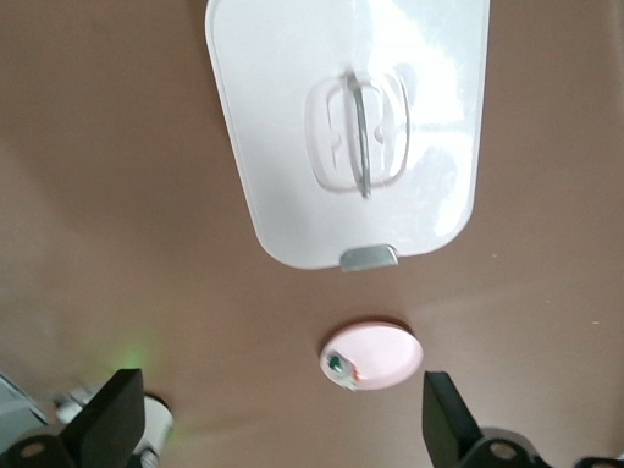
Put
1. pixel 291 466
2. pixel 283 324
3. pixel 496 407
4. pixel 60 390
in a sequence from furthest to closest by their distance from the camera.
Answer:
pixel 291 466 > pixel 496 407 > pixel 60 390 > pixel 283 324

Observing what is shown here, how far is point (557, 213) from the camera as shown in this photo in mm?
717

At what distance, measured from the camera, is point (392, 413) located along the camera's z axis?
1032mm

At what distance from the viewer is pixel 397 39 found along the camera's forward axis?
0.395 metres

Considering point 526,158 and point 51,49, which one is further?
point 526,158

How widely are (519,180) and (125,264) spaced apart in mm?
603

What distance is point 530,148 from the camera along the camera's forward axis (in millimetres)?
643

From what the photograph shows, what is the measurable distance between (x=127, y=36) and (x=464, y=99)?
376mm

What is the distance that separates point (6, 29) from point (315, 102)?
369 millimetres

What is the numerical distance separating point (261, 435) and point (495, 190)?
73.5cm

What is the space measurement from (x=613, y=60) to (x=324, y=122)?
40.2 cm

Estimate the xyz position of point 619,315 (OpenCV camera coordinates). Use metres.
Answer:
(0.571, 0.152, 0.875)

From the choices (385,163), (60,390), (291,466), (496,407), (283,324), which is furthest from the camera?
(291,466)

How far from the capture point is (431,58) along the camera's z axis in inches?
16.01

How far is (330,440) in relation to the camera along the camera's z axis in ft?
3.560

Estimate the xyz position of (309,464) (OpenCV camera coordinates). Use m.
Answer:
(-0.006, 0.554, 1.151)

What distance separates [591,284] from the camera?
2.688 feet

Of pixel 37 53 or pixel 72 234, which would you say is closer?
pixel 37 53

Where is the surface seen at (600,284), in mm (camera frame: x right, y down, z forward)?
(502, 87, 821)

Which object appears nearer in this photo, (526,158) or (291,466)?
(526,158)

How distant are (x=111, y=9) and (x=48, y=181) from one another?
10.09 inches

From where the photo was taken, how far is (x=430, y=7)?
38.0 cm

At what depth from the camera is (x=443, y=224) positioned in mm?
518
